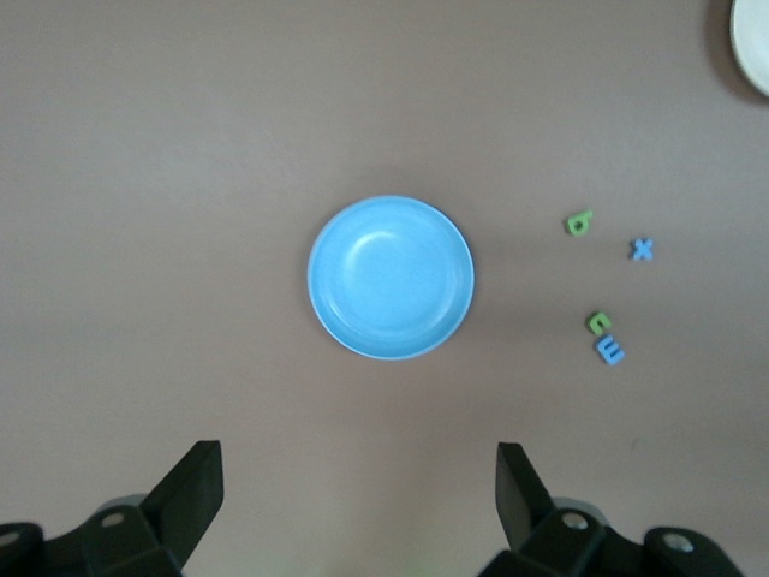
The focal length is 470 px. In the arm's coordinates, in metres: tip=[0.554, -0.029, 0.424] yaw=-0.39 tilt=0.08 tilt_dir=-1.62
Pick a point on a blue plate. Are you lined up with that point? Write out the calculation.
Blue plate: pixel (391, 279)
Where the gripper would land: (371, 289)
Error right in the picture ≈ 0.025 m
Error up in the picture ≈ 0.012 m
Picture right, in the arm's axes = (cos(yaw), sin(yaw)) = (cos(-0.39), sin(-0.39)) = (0.925, -0.380)
Picture up, in the arm's axes = (-sin(yaw), cos(yaw)) = (0.380, 0.925)
Move = error right × picture right + error up × picture up = 0.025 × (0.925, -0.380) + 0.012 × (0.380, 0.925) = (0.028, 0.002) m
Goal = tip + move = (0.554, -0.029) + (0.028, 0.002) = (0.582, -0.027) m
Length of the move = √(0.028² + 0.002²) = 0.028 m
Lined up (within 0.02 m)? 0.028 ≥ 0.02, so no
